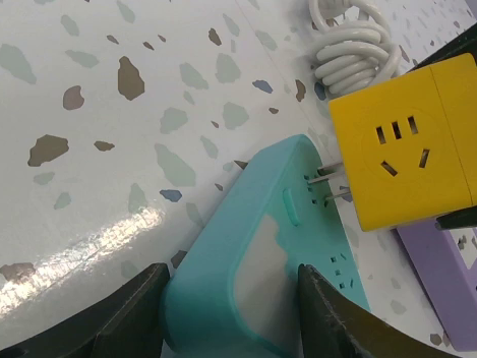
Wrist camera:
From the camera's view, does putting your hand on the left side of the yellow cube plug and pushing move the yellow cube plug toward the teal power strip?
No
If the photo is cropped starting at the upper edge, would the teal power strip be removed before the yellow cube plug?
No
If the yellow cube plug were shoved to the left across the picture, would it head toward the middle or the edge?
The middle
